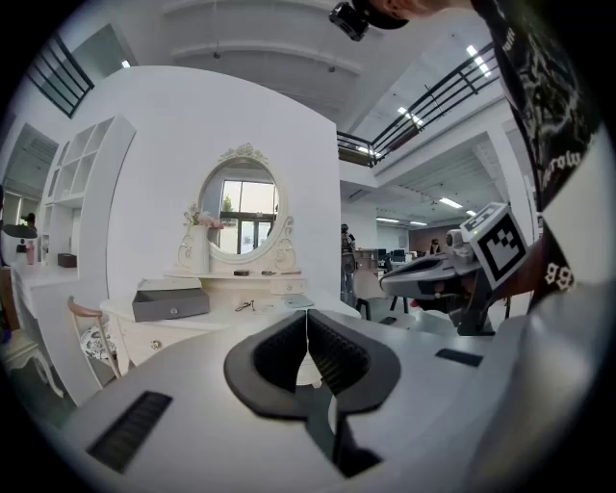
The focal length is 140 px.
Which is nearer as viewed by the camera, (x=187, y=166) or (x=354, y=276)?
(x=187, y=166)

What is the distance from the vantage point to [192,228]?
2.193ft

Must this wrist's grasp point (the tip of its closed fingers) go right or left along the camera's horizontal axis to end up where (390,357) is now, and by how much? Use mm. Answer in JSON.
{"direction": "right", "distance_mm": 28}

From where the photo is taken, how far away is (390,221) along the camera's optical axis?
471.1 cm

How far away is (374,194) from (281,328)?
160.70 inches

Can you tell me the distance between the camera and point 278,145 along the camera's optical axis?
82.0 centimetres

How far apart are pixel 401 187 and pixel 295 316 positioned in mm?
4056

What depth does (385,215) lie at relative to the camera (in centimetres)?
449.1

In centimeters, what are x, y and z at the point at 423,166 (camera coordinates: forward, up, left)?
(205.3, 141.4, -213.1)

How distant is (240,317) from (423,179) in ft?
13.07

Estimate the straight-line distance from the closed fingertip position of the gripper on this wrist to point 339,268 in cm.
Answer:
84.3

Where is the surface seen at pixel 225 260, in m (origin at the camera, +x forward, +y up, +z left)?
(0.709, -0.093, 0.430)

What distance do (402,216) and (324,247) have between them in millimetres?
5077

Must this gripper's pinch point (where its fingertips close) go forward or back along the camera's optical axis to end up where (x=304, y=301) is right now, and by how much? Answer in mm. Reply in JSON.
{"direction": "forward", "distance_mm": 463}

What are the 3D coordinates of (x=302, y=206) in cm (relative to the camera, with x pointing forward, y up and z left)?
(85.7, 22.0, 2.5)

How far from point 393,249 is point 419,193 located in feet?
7.33

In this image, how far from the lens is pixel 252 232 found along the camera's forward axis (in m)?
0.79

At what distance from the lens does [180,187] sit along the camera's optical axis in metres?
0.66

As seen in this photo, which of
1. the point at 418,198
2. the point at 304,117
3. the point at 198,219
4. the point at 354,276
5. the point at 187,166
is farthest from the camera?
the point at 418,198

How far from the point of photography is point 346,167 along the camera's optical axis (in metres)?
2.81

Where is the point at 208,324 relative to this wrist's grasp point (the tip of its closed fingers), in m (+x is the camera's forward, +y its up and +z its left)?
(0.226, -0.182, 0.289)

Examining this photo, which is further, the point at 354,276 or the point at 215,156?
the point at 354,276

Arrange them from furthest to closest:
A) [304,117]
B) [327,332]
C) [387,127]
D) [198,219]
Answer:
1. [387,127]
2. [304,117]
3. [198,219]
4. [327,332]

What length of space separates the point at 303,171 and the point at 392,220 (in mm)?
4695

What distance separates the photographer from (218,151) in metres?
0.71

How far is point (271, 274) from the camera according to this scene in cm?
72.0
